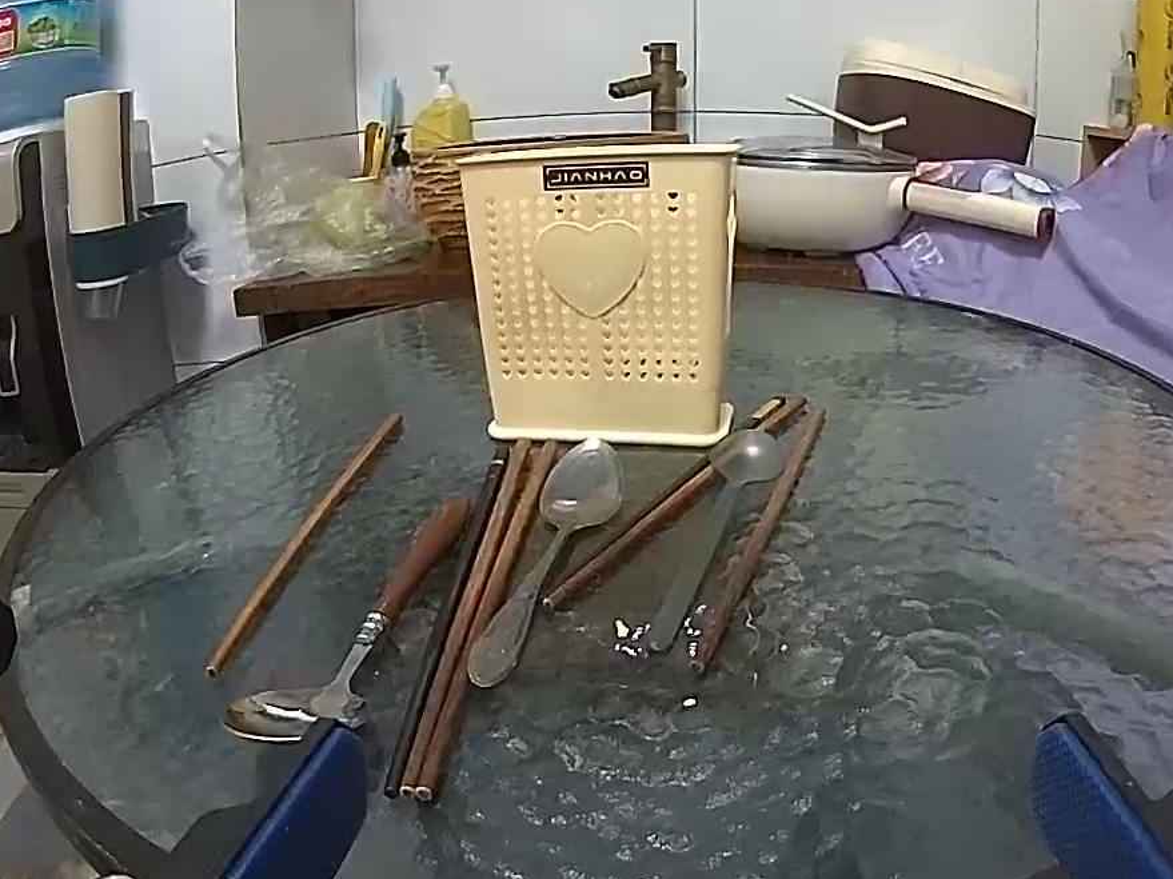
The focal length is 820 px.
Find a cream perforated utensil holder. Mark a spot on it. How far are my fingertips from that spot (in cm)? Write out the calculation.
Where the fingertips would meet: pixel (699, 710), depth ≈ 12.9 cm
Cream perforated utensil holder: pixel (601, 252), depth ≈ 39.8 cm
Ahead = object depth − fingertip depth = 39.8 − 12.9 = 26.9 cm
Right of the fingertips ≈ -4.7 cm
Down from the fingertips ≈ -15.2 cm
Distance = √(ahead² + right² + down²) = √(26.9² + (-4.7)² + (-15.2)²) = 31.3 cm
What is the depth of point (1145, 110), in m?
1.085
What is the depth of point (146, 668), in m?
0.256
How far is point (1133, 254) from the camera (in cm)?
80.4
